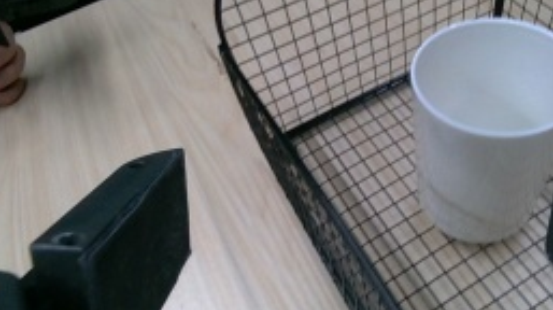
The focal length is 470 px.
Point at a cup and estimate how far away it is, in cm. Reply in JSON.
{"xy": [498, 69], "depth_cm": 24.1}
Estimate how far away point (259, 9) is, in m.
0.449
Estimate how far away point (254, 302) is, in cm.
26.8
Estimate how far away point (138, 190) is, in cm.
7.6
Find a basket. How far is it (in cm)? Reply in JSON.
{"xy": [472, 296], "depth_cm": 24.8}
